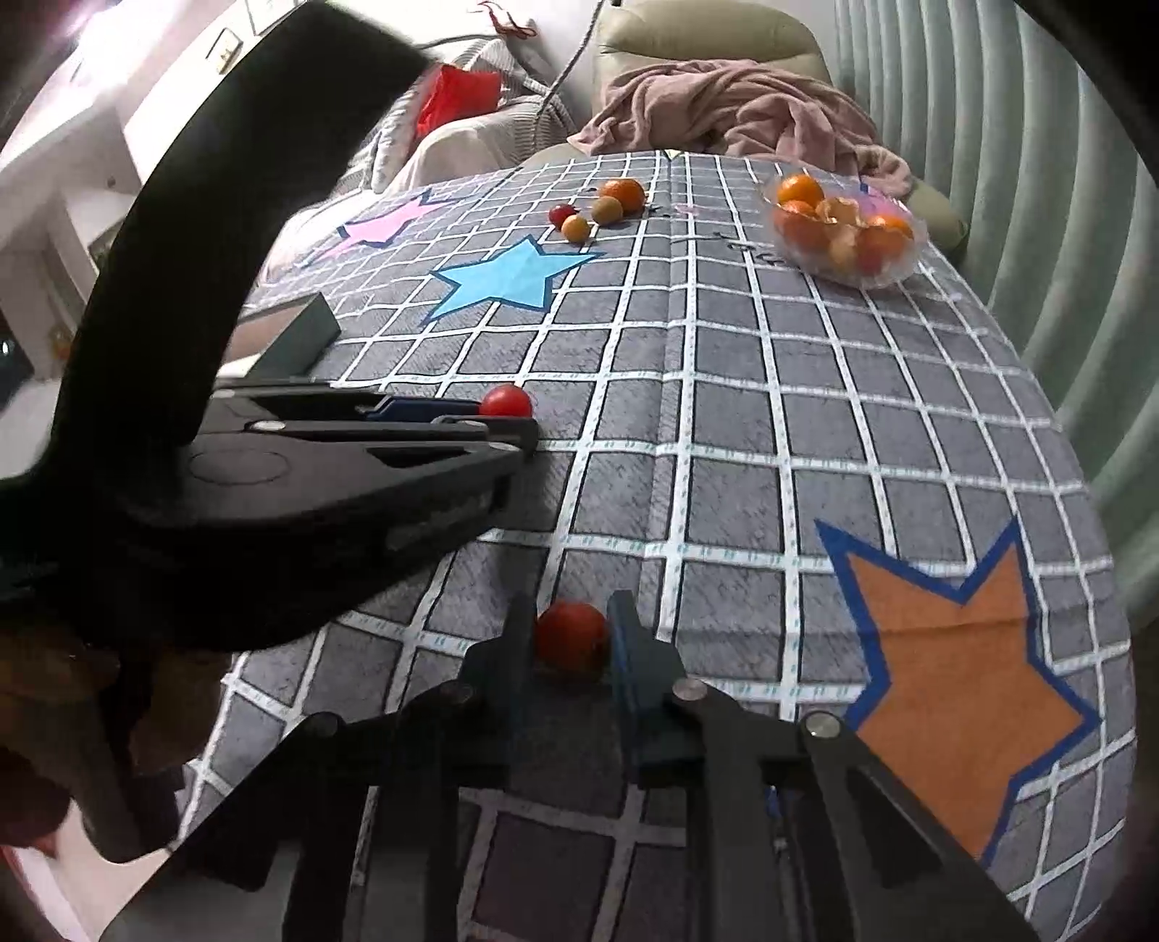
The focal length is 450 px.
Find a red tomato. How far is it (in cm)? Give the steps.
Position in the image: (505, 400)
Edges: (482, 399), (531, 401)
Span in the image = √((531 - 482)² + (401 - 399)²) = 49 px
Physical span ≈ 1.9 cm
Depth = focal length × physical span / span in the image = 450 × 1.9 / 49 = 17.4 cm
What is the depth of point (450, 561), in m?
0.15
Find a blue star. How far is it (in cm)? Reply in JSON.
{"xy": [521, 272], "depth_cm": 27.9}
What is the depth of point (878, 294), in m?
0.22
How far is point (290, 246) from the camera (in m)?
1.04
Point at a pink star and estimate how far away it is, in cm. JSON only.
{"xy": [380, 230], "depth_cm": 44.6}
